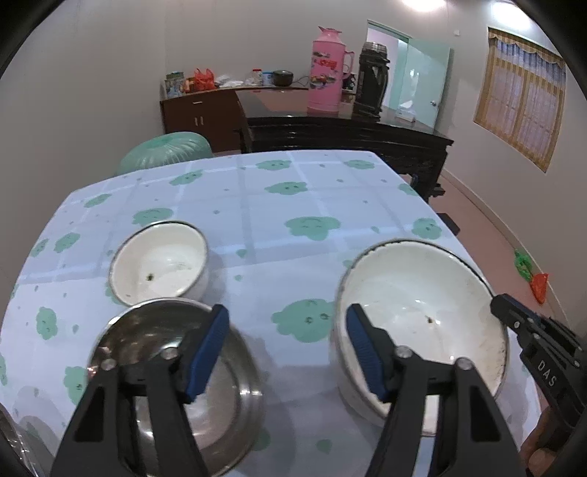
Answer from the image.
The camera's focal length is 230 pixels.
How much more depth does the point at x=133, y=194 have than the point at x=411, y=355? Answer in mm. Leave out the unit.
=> 265
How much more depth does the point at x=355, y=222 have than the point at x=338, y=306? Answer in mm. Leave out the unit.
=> 156
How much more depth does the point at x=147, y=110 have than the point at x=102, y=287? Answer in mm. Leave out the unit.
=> 1192
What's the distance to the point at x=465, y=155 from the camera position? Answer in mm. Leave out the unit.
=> 1922
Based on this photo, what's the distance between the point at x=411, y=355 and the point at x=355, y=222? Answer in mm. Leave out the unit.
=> 242
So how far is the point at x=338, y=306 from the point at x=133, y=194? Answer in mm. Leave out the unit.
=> 397
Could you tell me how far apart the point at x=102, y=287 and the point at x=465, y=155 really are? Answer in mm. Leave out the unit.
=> 3220
